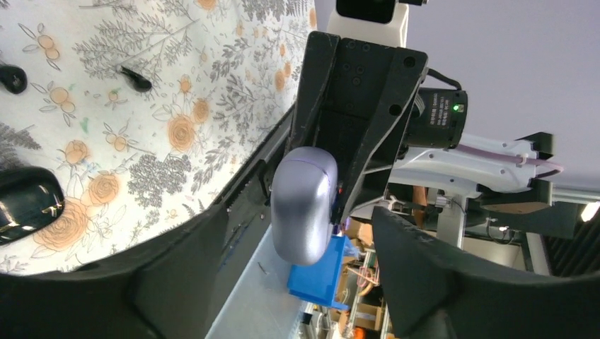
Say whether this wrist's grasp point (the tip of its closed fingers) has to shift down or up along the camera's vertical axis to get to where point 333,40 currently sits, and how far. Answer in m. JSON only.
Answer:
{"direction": "up", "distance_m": 0.106}

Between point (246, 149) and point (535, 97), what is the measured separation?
0.641m

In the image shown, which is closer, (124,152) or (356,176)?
(356,176)

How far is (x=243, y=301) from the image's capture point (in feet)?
1.678

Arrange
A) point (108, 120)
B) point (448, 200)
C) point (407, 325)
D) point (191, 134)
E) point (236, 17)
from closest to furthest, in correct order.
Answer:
point (407, 325), point (108, 120), point (191, 134), point (236, 17), point (448, 200)

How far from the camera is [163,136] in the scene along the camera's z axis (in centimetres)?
32.0

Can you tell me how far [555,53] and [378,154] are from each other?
2.088ft

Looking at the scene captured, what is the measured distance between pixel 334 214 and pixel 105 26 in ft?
0.816

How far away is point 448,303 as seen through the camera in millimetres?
71

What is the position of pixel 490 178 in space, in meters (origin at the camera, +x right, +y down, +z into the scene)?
(0.241, 0.007, 0.384)

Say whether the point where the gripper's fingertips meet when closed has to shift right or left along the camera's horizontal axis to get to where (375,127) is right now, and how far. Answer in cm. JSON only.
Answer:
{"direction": "right", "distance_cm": 4.6}

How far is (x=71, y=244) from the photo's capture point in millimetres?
244

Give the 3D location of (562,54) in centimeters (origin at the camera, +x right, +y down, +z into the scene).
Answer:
(51.7, -23.4, 59.6)

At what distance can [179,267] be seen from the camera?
92 millimetres

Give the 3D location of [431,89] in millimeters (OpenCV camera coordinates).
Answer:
(121, -78, 282)

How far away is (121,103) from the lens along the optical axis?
0.271m

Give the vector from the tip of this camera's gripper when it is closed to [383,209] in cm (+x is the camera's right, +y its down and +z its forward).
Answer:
(3.8, -0.2, -1.4)

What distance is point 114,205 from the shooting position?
27.6 centimetres

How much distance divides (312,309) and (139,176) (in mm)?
717

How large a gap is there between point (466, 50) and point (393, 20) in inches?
21.98

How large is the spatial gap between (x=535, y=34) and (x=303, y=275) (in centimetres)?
68.2

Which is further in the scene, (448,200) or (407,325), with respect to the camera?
(448,200)

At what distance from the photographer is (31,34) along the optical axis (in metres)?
0.206

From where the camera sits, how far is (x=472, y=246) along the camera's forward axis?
457.1 centimetres

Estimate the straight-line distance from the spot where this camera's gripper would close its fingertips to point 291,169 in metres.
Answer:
0.024

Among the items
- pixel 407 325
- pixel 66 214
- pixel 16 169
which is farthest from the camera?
pixel 66 214

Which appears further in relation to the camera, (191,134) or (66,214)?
(191,134)
